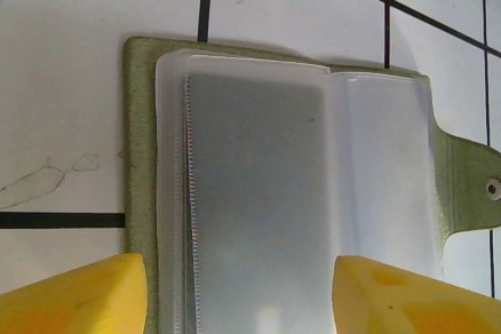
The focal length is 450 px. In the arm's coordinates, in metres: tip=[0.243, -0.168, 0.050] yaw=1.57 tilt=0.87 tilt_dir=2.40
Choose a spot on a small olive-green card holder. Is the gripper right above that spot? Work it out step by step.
Small olive-green card holder: pixel (478, 181)
Where the gripper would land: (153, 253)
Error right in the image: about 0.158 m
Error up in the image: about 0.018 m
Image right, in the arm's axes = (cos(yaw), sin(yaw)) = (cos(1.57), sin(1.57)) = (0.001, 1.000)
Image up, in the arm's axes = (-sin(yaw), cos(yaw)) = (-1.000, 0.001)
Move = error right * image right + error up * image up = 0.158 * (0.001, 1.000) + 0.018 * (-1.000, 0.001) = (-0.018, 0.158) m
New position = tip + move = (0.243, -0.168) + (-0.018, 0.158) = (0.225, -0.010) m
Length of the move = sqrt((-0.018)^2 + 0.158^2) = 0.159 m
Lined up (within 0.02 m)? 0.159 >= 0.02, so no
